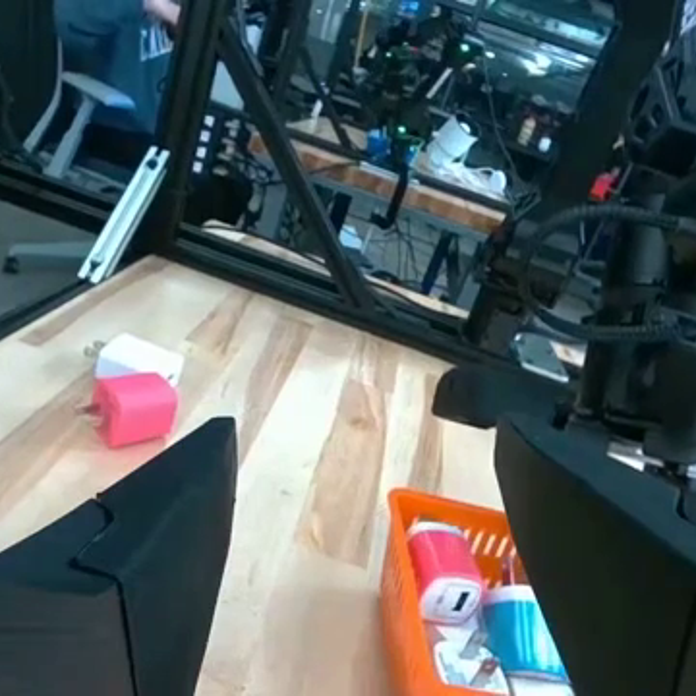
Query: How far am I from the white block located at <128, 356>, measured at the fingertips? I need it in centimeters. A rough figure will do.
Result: 34 centimeters
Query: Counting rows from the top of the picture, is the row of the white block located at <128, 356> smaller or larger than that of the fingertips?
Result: Smaller
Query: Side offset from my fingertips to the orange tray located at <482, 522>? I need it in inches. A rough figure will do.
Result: Right 3 inches
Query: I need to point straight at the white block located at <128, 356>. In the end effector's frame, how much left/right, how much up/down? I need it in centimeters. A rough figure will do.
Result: Left 14 centimeters; down 10 centimeters
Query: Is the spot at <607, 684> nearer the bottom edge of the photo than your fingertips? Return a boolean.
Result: True
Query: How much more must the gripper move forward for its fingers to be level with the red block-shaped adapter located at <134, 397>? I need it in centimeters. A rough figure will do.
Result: 23 centimeters
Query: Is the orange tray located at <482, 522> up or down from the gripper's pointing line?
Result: Down
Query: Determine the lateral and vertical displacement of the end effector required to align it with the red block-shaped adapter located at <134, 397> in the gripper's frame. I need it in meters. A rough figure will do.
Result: Left 0.12 meters; down 0.10 meters
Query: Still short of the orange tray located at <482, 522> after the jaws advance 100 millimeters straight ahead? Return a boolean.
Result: True
